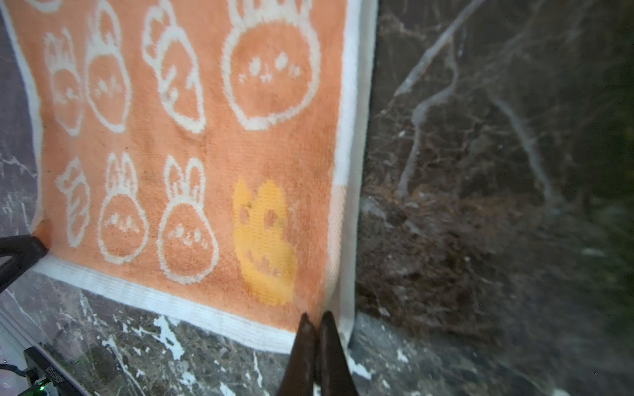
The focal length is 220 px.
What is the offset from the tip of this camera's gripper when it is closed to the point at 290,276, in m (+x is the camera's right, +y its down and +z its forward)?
(-0.011, -0.015, 0.012)

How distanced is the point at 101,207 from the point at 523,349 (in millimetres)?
242

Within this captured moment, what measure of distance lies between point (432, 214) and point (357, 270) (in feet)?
0.129

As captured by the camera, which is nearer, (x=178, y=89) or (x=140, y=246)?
(x=178, y=89)

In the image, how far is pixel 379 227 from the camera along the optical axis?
9.2cm

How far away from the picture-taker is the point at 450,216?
0.081 m

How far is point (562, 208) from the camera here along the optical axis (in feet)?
0.224

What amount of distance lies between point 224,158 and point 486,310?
124mm

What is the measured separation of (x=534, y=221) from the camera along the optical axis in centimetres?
7.2

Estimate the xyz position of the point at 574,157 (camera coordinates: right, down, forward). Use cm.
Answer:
(7.6, -1.1, 6.5)

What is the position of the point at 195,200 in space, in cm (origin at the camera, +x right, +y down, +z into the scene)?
(-6.4, 0.1, 11.9)

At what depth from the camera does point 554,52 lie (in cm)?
6.3

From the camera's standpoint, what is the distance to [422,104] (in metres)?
0.078

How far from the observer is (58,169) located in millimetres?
169

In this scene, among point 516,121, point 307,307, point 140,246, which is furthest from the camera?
point 140,246

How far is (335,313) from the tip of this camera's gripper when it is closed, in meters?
0.013

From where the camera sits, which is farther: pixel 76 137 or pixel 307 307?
pixel 76 137

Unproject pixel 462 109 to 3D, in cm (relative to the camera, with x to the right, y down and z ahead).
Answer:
(4.9, -2.8, 7.4)

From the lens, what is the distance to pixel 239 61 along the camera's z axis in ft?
0.312

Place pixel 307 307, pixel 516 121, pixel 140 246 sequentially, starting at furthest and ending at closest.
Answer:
pixel 140 246, pixel 307 307, pixel 516 121

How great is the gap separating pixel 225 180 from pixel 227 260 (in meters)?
0.041

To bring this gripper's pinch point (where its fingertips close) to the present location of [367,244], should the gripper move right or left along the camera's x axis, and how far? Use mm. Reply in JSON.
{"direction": "right", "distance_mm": 23}

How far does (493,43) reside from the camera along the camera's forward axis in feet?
0.221

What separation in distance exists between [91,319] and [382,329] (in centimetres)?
32.0

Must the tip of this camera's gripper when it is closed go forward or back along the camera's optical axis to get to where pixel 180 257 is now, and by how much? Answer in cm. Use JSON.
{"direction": "forward", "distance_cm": 3.9}

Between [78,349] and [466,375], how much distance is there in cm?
42.7

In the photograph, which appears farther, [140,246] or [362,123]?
[140,246]
